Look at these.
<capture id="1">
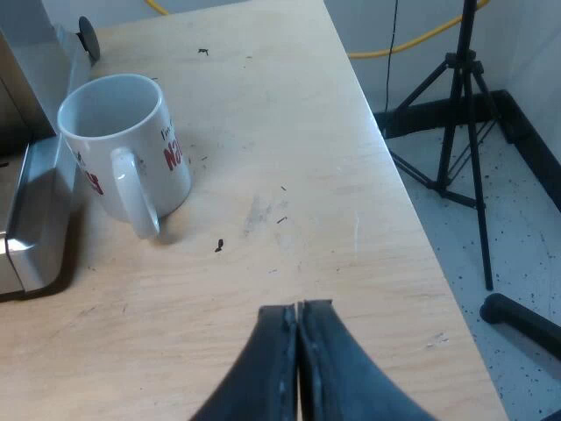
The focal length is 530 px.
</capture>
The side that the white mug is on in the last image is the left.
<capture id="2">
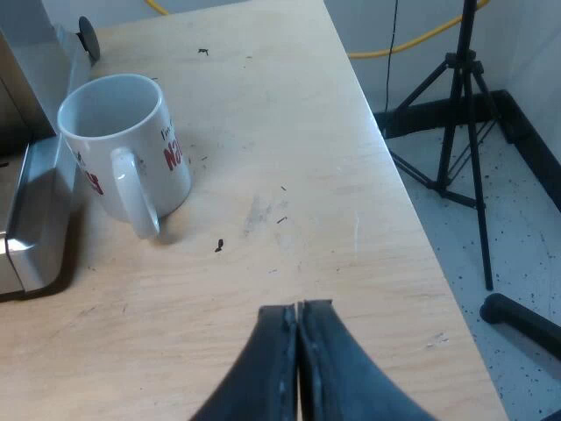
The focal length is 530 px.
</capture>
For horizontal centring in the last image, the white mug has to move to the right.
